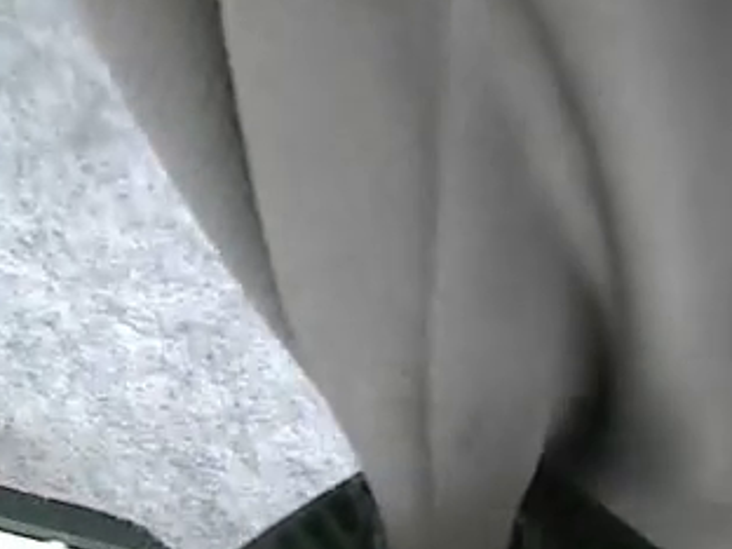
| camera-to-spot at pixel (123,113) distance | 151 mm |
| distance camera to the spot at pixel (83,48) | 146 mm |
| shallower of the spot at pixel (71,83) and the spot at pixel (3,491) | the spot at pixel (71,83) |
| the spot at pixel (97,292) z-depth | 177 mm |
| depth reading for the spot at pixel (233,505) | 204 mm |
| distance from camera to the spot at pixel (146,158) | 155 mm |
